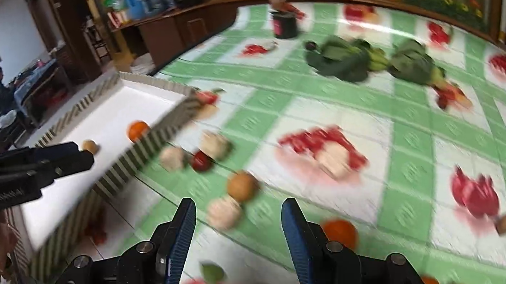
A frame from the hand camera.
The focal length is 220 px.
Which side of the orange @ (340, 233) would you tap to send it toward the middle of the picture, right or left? right
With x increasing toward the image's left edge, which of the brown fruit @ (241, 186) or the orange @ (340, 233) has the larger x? the brown fruit
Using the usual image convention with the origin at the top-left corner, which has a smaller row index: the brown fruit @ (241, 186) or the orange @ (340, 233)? the brown fruit
